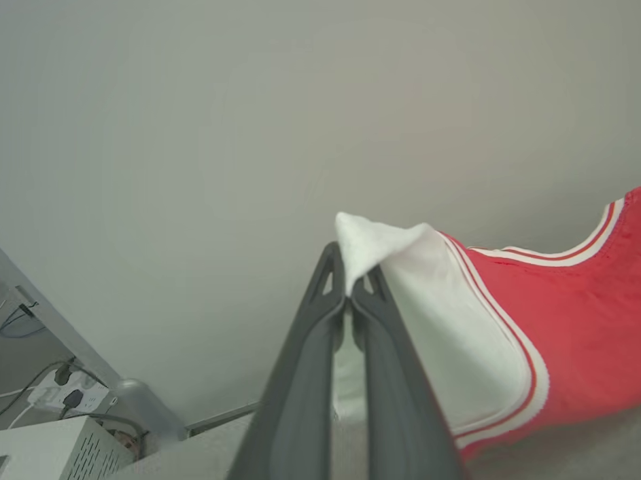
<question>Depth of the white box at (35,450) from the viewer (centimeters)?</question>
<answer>56.1</answer>
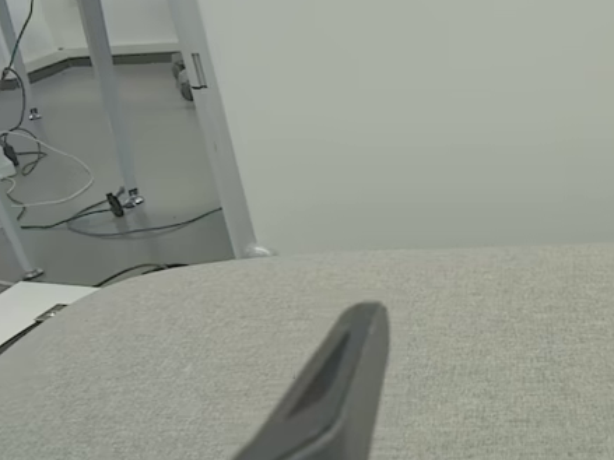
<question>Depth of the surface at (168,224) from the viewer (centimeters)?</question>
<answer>163.7</answer>
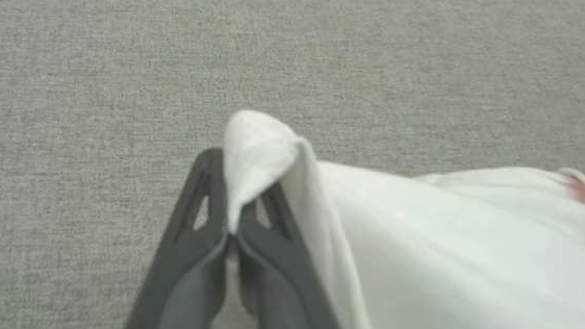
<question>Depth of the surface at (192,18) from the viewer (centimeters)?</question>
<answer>21.5</answer>
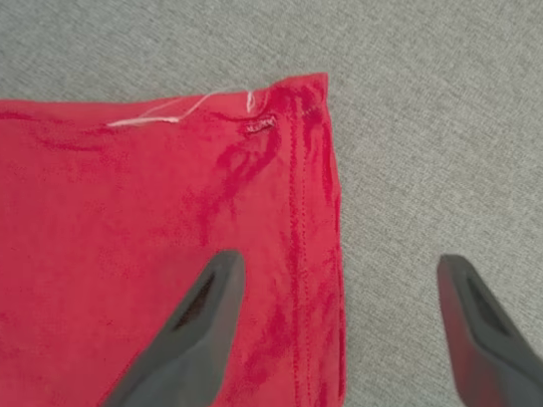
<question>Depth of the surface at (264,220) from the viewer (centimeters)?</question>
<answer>19.9</answer>
